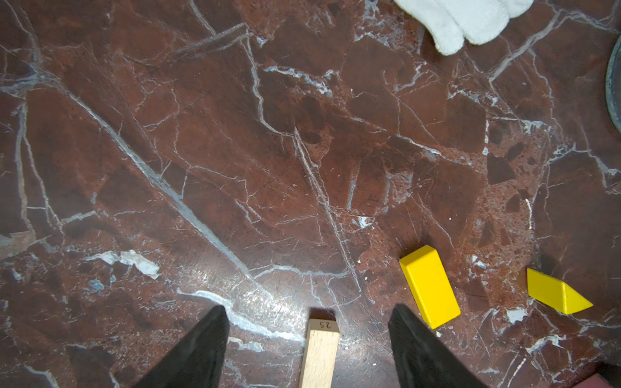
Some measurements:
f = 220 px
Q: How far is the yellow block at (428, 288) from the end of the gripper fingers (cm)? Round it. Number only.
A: 13
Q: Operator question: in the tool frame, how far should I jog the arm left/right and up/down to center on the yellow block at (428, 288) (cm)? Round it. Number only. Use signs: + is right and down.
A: 10, 6
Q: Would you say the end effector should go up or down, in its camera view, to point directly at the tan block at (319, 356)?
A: down
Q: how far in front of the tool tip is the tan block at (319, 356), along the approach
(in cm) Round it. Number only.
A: 4
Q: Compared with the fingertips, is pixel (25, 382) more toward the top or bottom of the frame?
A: bottom
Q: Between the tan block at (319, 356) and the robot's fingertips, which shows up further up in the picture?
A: the robot's fingertips
